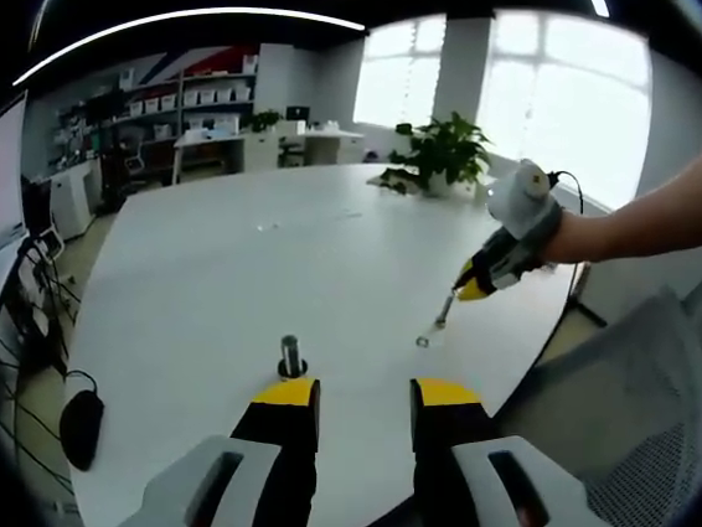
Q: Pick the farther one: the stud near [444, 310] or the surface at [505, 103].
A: The surface at [505, 103].
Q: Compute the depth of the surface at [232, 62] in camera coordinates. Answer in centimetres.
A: About 359.2 cm.
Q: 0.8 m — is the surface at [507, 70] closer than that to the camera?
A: No.
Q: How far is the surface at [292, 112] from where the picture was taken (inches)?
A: About 126.9 in.
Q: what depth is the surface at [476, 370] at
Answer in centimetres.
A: About 32.1 cm.
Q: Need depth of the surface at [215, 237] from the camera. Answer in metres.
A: About 0.556 m.
